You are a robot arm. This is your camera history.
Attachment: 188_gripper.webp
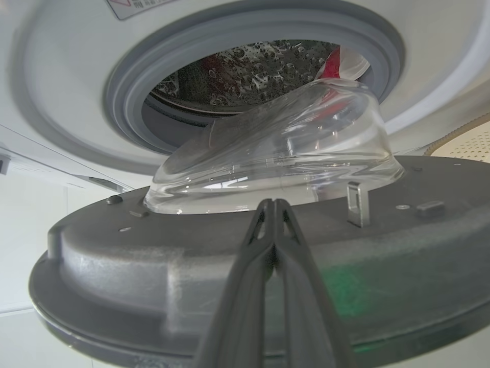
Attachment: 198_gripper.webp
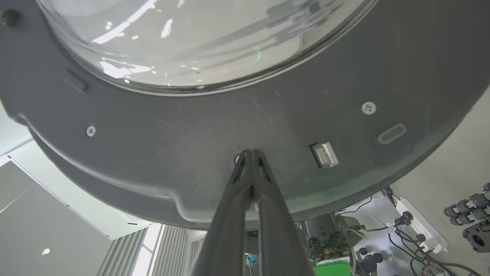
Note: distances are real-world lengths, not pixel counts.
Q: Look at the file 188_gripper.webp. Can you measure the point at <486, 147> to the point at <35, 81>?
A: 52.8 cm
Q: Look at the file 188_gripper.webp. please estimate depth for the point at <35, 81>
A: 21.7 cm
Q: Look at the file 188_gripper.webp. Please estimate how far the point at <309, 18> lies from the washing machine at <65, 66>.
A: 18.9 cm
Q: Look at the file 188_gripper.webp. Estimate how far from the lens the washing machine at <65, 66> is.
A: 20.9 cm
